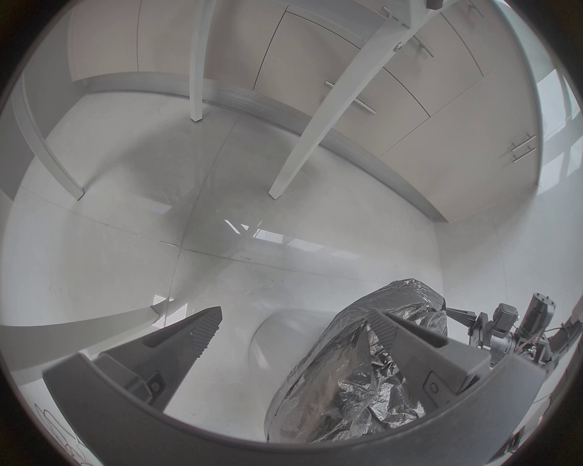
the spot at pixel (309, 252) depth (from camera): 38.1 cm
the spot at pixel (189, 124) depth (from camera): 34.3 cm
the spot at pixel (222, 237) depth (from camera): 30.5 cm
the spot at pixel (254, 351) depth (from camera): 26.0 cm
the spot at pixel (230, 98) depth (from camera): 38.5 cm
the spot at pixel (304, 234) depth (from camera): 39.0 cm
